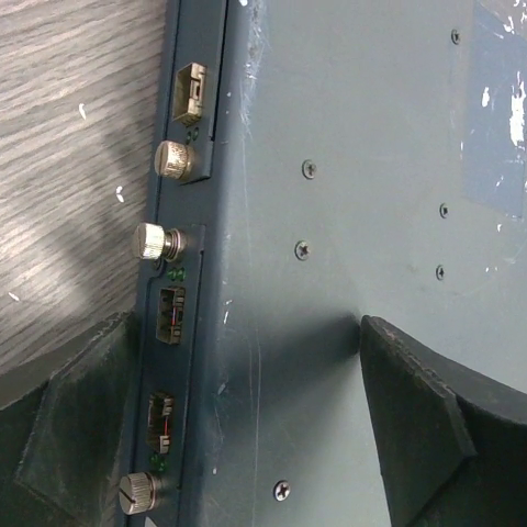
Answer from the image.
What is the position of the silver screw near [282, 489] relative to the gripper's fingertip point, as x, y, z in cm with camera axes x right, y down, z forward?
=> (1.0, 4.3, -1.9)
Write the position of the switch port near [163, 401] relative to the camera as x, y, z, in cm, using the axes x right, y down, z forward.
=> (-2.4, 3.5, 12.4)
